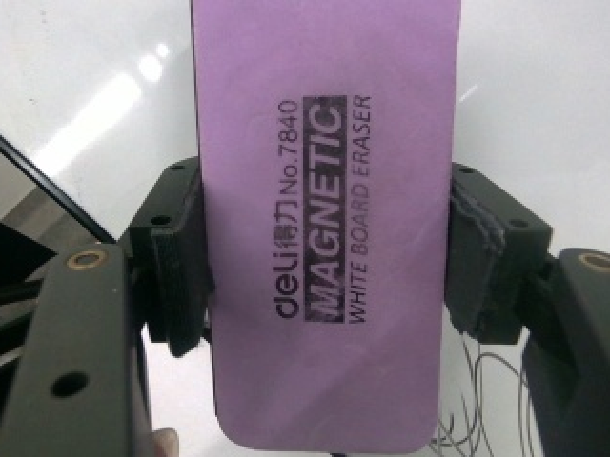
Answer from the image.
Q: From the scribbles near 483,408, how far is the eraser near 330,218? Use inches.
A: The distance is about 4 in.
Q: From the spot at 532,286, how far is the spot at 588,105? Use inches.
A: The distance is about 3 in.
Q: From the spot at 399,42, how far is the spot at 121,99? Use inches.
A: The distance is about 3 in.
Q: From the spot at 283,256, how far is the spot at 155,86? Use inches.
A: The distance is about 2 in.
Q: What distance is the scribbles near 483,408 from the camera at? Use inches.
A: Roughly 6 in from the viewpoint.
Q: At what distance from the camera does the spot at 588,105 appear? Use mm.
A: Depth: 129 mm.
